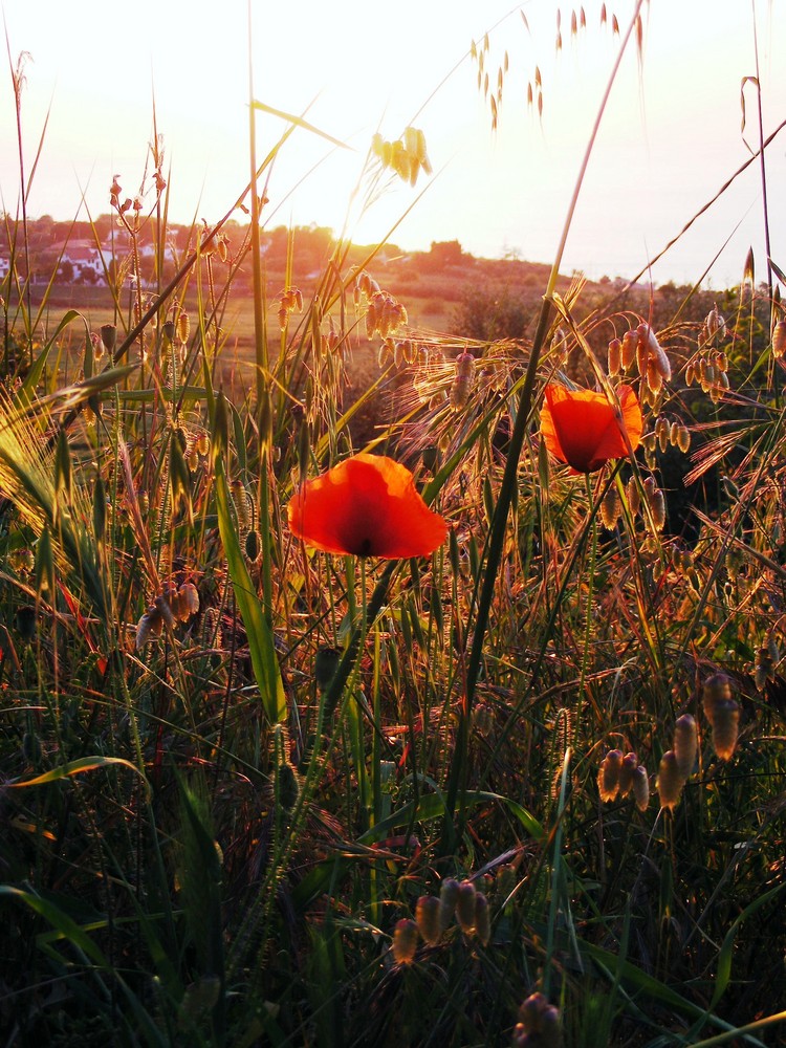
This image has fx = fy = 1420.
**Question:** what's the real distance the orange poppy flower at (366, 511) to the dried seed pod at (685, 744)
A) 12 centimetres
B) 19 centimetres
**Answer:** B

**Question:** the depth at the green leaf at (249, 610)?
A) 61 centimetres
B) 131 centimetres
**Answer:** A

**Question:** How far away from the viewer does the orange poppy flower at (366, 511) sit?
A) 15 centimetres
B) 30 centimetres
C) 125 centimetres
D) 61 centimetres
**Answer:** D

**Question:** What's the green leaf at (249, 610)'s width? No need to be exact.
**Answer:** 1 centimetre.

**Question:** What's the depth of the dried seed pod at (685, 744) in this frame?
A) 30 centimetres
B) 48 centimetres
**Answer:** B

